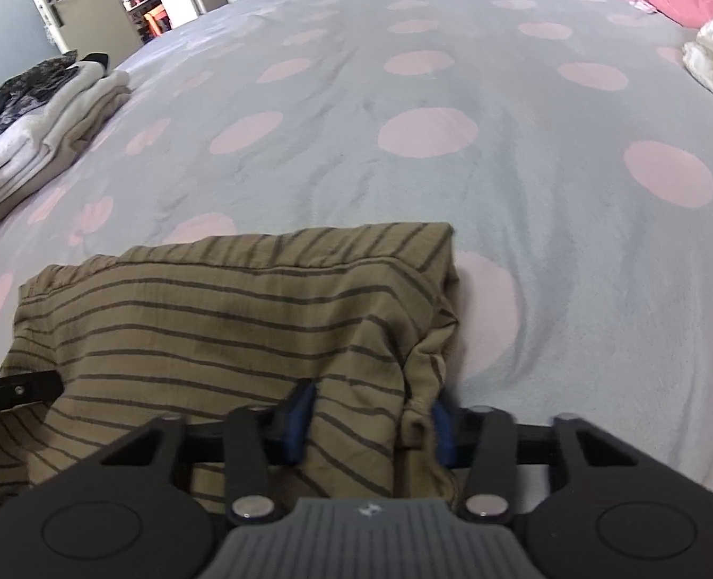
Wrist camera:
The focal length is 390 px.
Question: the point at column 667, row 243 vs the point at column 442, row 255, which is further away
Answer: the point at column 667, row 243

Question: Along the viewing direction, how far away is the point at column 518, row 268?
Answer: 19 cm

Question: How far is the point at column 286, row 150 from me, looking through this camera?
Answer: 30 cm

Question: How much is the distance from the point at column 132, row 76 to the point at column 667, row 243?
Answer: 111 cm

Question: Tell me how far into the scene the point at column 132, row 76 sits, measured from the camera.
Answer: 80 cm

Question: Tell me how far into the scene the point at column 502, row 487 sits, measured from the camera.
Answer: 6 cm

